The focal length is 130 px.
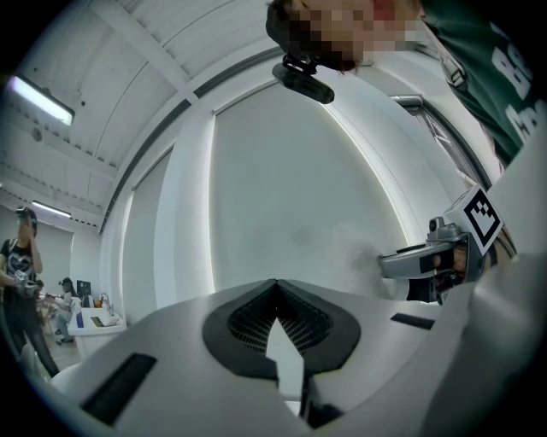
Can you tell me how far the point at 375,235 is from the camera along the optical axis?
338 mm

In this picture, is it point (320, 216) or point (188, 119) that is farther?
point (188, 119)

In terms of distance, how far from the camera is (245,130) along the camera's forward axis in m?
0.70

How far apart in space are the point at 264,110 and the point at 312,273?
95.9cm

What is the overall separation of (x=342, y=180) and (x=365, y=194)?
0.09m

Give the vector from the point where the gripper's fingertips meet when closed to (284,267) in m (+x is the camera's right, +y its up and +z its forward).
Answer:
(0.026, -0.113, 0.303)

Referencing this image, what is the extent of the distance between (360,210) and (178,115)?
1.77 m

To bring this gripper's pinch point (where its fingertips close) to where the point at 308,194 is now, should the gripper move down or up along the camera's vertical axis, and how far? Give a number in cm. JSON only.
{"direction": "up", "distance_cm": 13.9}

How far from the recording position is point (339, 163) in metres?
0.44

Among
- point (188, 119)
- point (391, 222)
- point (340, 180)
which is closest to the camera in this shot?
point (391, 222)

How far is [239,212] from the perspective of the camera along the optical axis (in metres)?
0.54

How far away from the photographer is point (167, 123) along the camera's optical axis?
1.02m

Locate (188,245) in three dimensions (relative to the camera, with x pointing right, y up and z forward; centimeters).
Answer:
(-34.3, -11.1, 45.8)

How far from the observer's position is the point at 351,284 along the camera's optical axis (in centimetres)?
32.8

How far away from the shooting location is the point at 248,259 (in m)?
0.47

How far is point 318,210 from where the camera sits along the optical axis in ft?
1.39

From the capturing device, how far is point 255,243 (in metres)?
0.47

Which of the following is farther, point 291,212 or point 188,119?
point 188,119

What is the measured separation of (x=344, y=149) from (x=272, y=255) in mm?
501

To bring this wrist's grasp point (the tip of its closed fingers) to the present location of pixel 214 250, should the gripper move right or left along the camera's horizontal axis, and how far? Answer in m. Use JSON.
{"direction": "left", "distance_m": 0.267}

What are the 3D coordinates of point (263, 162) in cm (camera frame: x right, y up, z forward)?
(-4.7, 25.6, 56.8)

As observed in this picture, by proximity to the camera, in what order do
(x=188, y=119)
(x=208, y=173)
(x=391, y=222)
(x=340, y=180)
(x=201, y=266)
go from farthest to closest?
1. (x=188, y=119)
2. (x=208, y=173)
3. (x=201, y=266)
4. (x=340, y=180)
5. (x=391, y=222)

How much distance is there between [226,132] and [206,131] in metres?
0.17

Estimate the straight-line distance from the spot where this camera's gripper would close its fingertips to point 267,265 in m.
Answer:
0.34

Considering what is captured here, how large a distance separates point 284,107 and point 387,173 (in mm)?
690

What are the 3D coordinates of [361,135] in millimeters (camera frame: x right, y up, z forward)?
(332, 316, 388)

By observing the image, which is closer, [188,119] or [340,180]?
[340,180]
